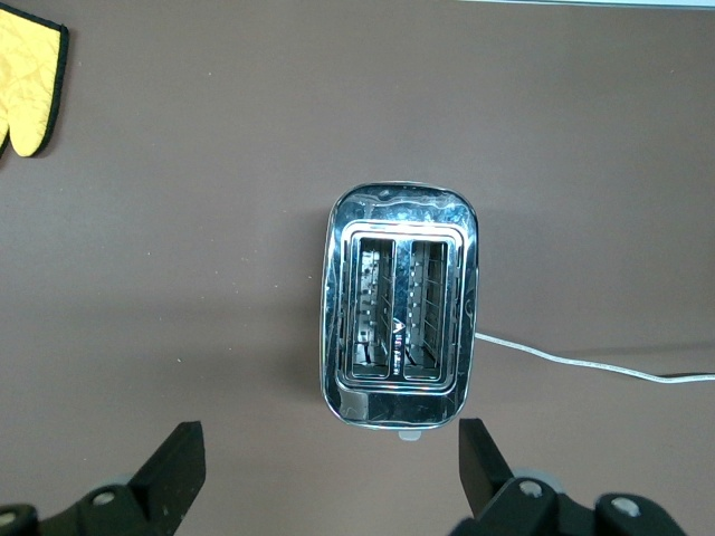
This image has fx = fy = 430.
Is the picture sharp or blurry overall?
It is fairly sharp, with the main details easy to make out.
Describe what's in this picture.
A two-slot toaster with a white cord sits on a grey-brown surface between two black gripper fingers, with part of a yellow, dark-edged cloth item in the top left corner.
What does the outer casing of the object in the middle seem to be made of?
Shiny, polished metal
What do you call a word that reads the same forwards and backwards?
It is called a palindrome.
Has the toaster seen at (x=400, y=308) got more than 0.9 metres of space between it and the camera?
Nope.
